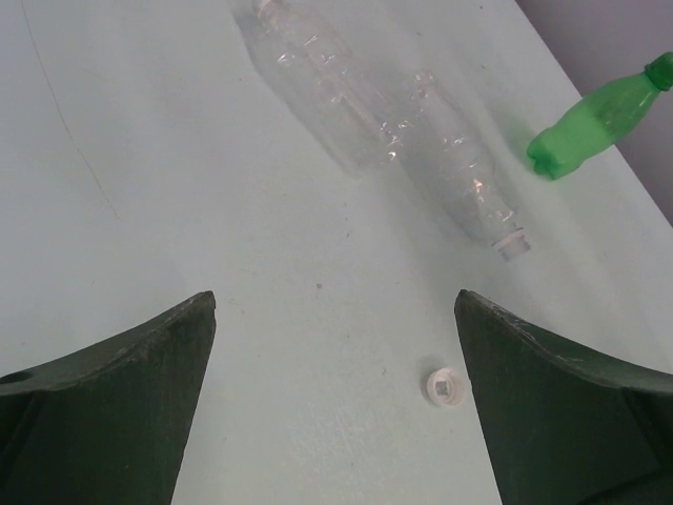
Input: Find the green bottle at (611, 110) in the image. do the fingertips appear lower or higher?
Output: Lower
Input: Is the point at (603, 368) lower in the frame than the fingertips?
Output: Yes
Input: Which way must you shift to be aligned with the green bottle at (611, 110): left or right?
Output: Right
